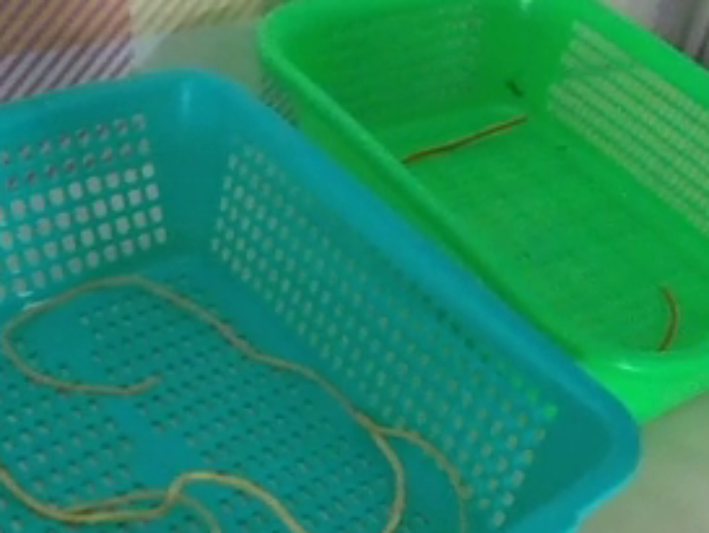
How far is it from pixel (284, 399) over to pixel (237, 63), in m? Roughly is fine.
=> Roughly 0.27 m.
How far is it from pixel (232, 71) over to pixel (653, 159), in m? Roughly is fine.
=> Roughly 0.29 m.
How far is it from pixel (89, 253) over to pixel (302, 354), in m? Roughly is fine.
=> Roughly 0.13 m.
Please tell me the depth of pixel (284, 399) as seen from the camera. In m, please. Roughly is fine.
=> Roughly 0.54 m.
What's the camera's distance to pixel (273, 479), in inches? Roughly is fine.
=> Roughly 20 in.
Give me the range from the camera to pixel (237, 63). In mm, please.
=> Roughly 724 mm.
